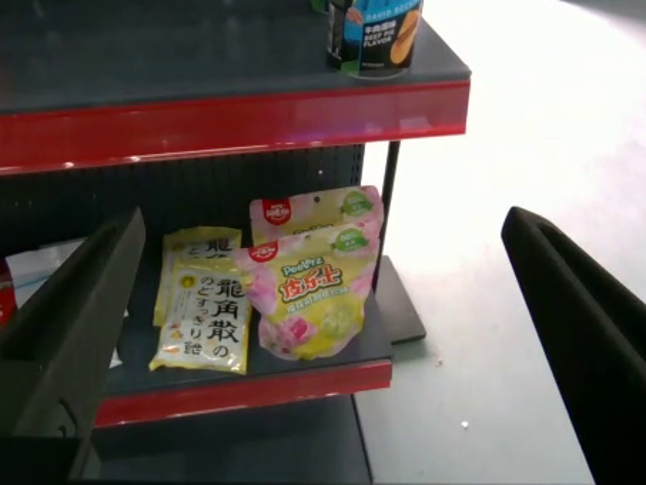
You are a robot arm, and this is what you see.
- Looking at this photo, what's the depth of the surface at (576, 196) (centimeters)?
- Approx. 175.4 centimeters
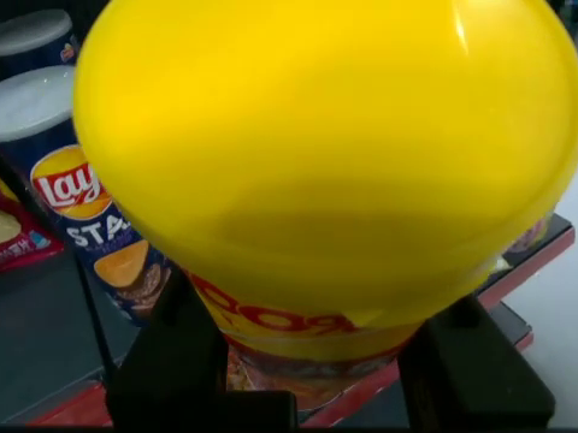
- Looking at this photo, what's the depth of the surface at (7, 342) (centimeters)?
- Approx. 34.7 centimeters
